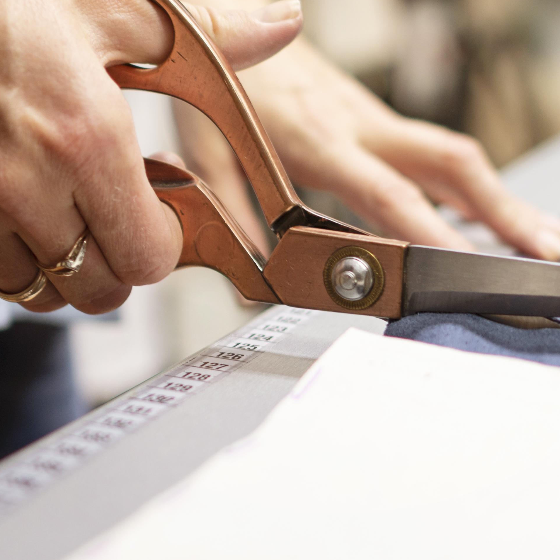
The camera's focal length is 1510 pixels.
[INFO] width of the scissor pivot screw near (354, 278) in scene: 2.0 cm
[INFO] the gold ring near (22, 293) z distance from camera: 48.5 cm
